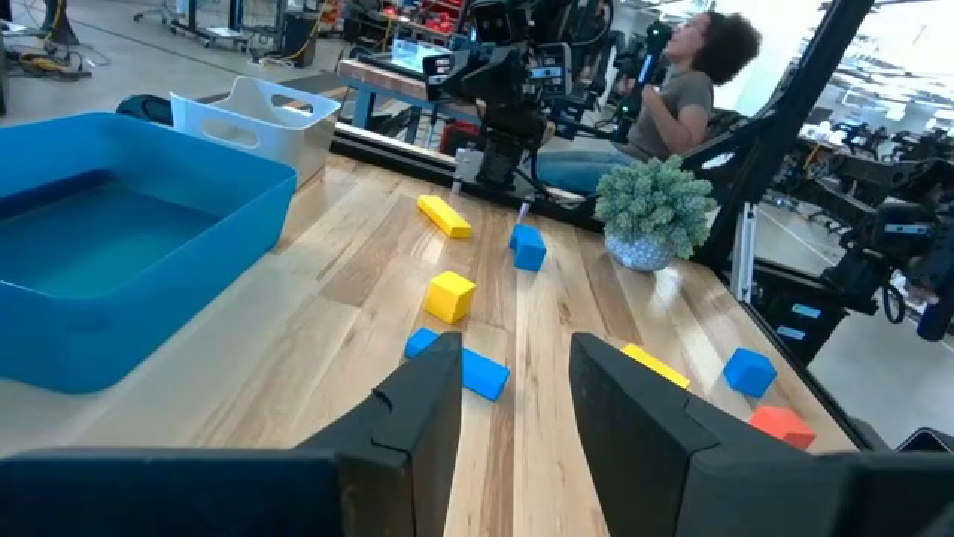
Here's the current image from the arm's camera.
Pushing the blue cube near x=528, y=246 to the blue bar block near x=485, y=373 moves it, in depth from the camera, closer
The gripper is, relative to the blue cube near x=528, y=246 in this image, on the left.
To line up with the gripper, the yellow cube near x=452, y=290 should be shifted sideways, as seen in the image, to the right.
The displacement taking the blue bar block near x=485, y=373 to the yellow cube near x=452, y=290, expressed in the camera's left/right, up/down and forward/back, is 27 mm left, 57 mm up and 64 mm forward.
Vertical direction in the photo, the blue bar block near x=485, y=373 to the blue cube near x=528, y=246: up.
